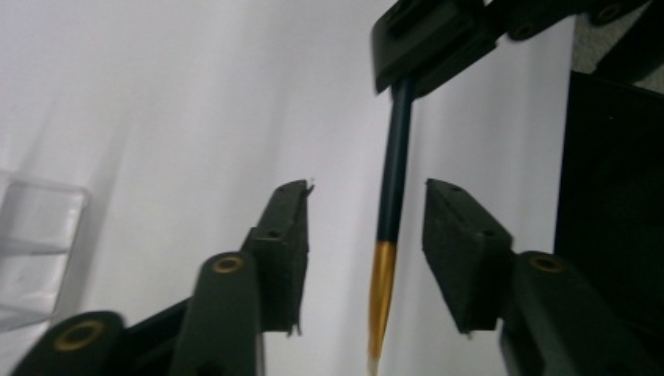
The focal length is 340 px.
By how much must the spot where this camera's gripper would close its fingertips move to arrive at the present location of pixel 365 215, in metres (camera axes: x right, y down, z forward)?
(0.012, 0.010, 0.105)

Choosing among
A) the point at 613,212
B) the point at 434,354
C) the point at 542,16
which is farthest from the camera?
the point at 613,212

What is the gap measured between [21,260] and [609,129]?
455 mm

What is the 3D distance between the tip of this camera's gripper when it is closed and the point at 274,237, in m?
0.044

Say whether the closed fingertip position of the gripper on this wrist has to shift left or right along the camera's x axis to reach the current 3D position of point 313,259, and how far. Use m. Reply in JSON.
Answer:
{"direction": "left", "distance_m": 0.021}

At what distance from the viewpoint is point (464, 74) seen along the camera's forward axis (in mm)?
232

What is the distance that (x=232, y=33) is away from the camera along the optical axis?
0.798 feet

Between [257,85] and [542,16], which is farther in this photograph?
[257,85]

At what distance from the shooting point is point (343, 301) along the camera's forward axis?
0.211m

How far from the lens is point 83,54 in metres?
0.245

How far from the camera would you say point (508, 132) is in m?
0.224

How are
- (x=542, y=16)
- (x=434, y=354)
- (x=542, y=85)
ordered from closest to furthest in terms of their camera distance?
(x=542, y=16) < (x=434, y=354) < (x=542, y=85)

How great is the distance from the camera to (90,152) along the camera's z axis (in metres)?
0.232

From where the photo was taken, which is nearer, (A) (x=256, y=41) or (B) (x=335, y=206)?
(B) (x=335, y=206)

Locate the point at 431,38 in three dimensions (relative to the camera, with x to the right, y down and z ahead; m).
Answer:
(0.031, -0.046, 0.104)

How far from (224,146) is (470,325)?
0.194m

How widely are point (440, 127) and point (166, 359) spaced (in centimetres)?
20.7

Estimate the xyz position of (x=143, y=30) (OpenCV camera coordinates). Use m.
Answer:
(-0.138, -0.115, 0.246)

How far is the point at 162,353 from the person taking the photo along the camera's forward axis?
2.46 inches

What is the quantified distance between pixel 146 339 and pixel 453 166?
0.200 meters

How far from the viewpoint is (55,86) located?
241 mm

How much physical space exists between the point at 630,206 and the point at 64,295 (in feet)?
1.301

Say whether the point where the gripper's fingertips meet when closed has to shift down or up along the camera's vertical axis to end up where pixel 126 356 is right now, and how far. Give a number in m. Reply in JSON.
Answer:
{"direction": "down", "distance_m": 0.021}

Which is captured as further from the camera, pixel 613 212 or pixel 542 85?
pixel 613 212

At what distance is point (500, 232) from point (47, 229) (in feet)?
0.864

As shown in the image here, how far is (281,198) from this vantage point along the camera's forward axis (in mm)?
96

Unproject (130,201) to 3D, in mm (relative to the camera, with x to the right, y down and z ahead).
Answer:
(-135, 9, 226)
